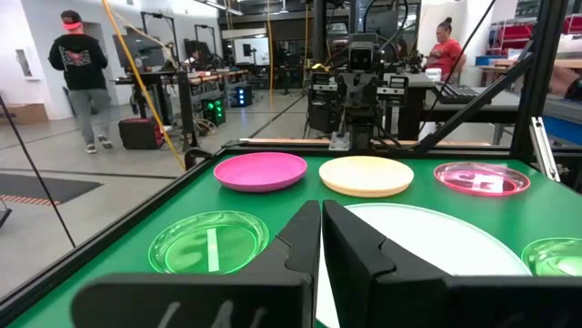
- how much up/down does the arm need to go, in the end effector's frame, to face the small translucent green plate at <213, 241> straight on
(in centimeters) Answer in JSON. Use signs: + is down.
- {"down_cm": 18.4}
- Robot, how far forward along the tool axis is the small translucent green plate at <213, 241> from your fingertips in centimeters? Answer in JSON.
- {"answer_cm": 25.7}
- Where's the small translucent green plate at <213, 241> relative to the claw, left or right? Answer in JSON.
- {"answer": "left"}
